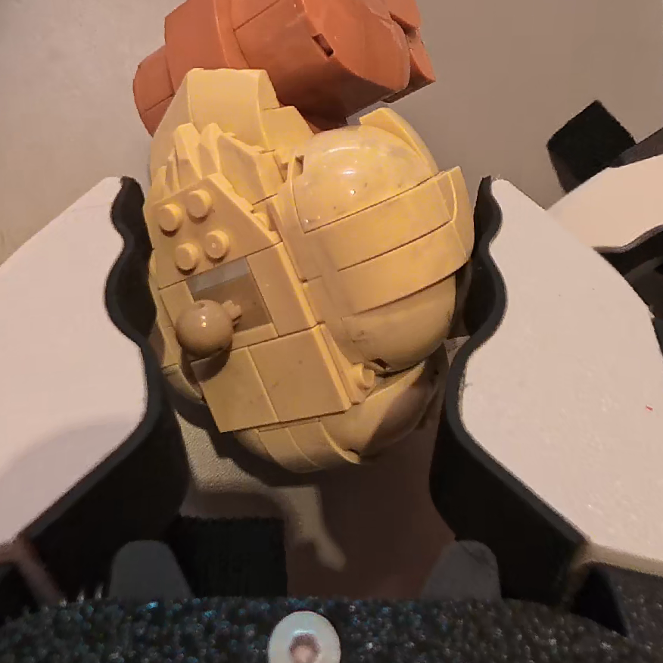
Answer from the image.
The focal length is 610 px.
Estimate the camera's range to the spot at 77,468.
3 inches.
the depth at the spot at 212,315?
4 inches.
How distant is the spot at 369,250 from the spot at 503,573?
2 inches.
